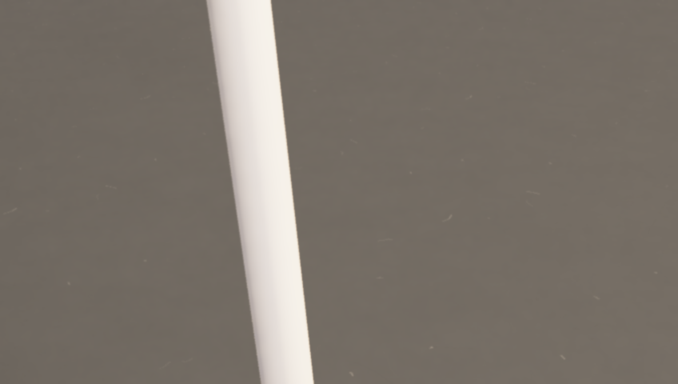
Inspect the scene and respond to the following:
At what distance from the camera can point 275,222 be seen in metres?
0.232

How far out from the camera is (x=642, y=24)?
1642 millimetres

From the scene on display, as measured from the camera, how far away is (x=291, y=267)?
240mm

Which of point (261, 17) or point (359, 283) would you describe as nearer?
point (261, 17)

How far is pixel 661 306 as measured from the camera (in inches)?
30.39

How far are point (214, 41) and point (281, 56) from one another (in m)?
1.338

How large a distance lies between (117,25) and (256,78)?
1638mm

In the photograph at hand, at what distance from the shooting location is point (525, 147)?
43.93 inches

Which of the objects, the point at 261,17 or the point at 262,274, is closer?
the point at 261,17

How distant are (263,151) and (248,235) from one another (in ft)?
0.067

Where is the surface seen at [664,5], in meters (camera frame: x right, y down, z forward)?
(0.507, -0.291, 1.771)

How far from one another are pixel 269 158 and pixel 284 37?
1.454 metres

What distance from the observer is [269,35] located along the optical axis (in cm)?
21.4

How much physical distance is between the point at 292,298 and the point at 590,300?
0.575 meters

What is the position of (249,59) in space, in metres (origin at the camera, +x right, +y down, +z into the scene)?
(-0.017, -0.025, 0.213)

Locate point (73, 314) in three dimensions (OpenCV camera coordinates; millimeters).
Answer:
(-186, 86, 797)

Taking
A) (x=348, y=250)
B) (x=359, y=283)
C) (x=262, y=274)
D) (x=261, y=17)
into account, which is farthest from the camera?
(x=348, y=250)

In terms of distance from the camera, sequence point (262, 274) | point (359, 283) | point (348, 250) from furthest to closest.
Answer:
point (348, 250), point (359, 283), point (262, 274)

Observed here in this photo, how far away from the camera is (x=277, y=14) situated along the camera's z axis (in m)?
1.828

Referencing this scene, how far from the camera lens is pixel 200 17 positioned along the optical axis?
1.836 meters

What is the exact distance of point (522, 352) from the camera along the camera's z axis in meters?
0.718

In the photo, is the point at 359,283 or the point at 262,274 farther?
the point at 359,283
